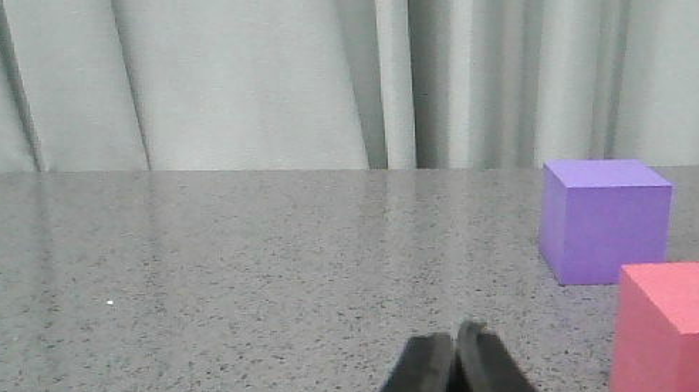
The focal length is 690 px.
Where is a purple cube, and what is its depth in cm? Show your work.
Position in the image: (607, 208)
Edge pixels: (542, 221), (668, 221)
Size in the image = 668 − 542 = 126 px
Physical size ≈ 7.7 cm
Depth = focal length × physical size / size in the image = 690 × 7.7 / 126 = 42.2 cm
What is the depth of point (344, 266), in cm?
43.1
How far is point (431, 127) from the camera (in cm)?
66.8
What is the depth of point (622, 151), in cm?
69.9
